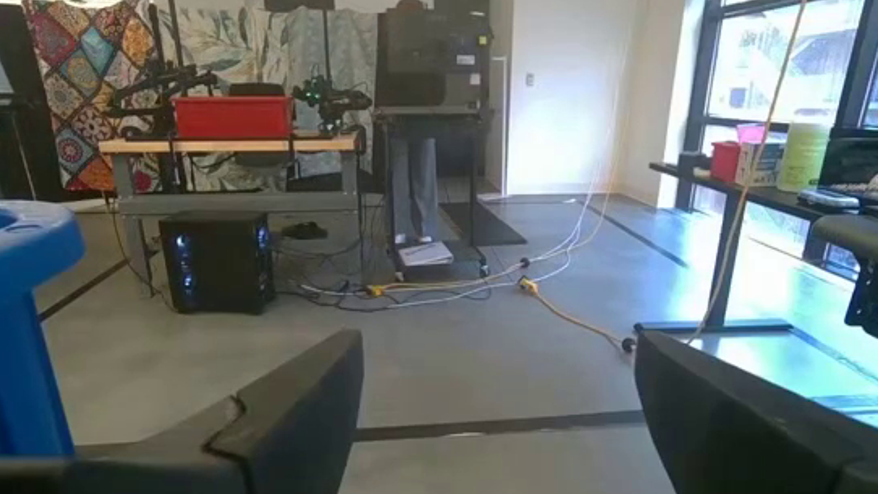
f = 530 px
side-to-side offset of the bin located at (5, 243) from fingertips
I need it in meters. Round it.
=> Estimate: 0.15 meters to the left.
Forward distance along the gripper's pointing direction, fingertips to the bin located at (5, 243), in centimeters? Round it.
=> Something like 6 centimeters.
